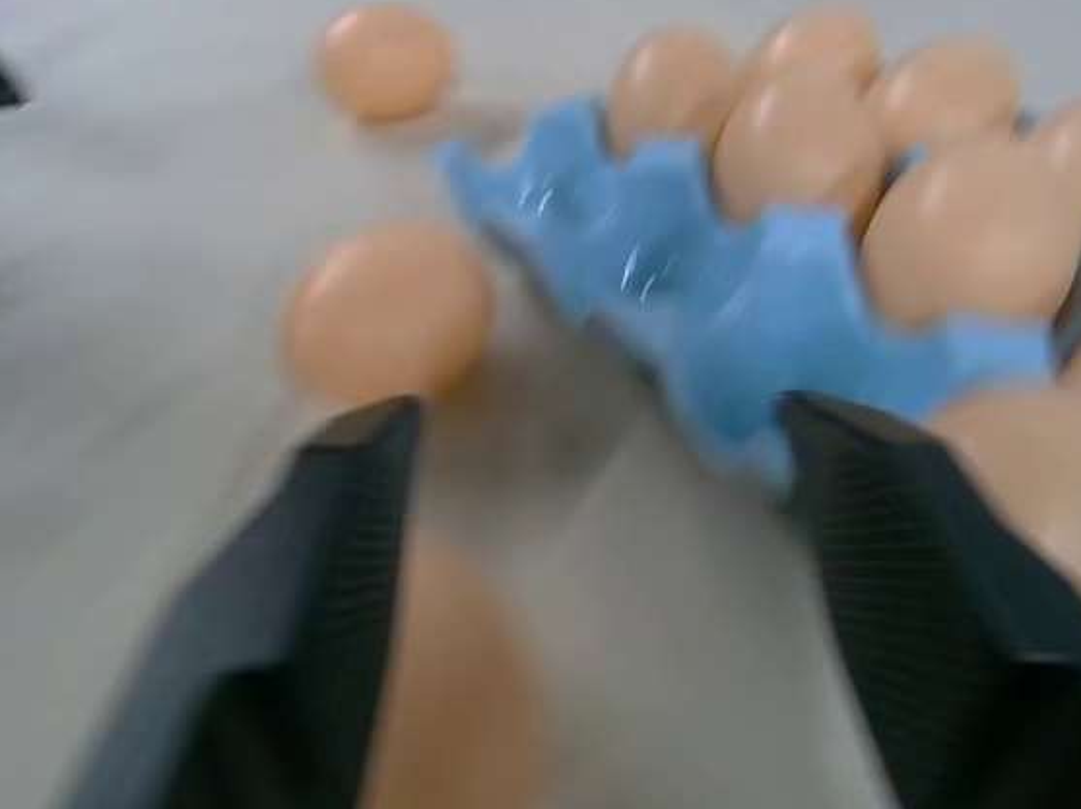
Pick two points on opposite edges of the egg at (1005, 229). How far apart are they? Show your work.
Real size ≈ 4.3 cm
Edge pixels: (867, 235), (1080, 226)
Apparent size = √((1080 − 867)² + (235 − 226)²) = 213 px
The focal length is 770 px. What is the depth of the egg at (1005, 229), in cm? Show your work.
Depth = focal length × real size ÷ apparent size = 770 × 4.3 ÷ 213 = 15.5 cm
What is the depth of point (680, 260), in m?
0.192
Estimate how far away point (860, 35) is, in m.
0.237
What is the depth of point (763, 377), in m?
0.166
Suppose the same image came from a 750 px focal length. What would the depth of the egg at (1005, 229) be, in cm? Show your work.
Depth = focal length × real size ÷ apparent size = 750 × 4.3 ÷ 213 = 15.1 cm
